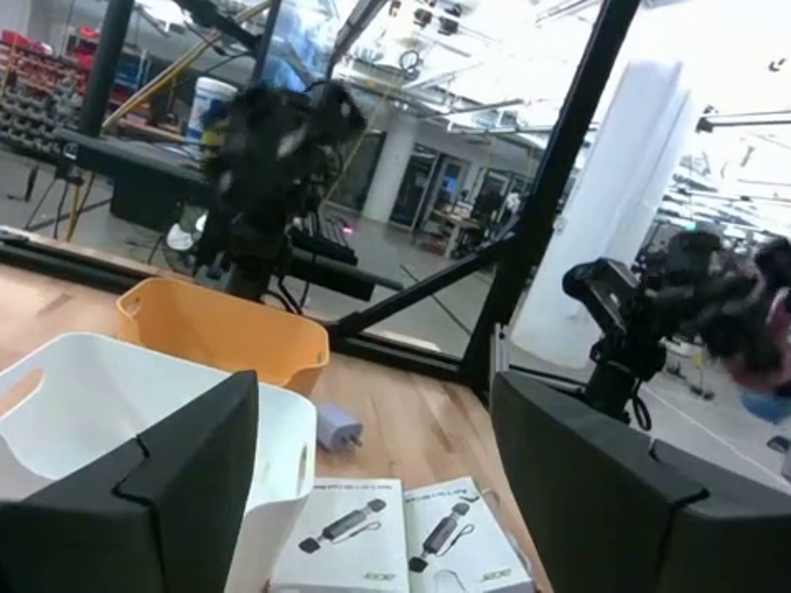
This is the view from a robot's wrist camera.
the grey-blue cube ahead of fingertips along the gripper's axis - 35.4 cm
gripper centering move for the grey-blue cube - left: 0.3 cm, down: 24.4 cm
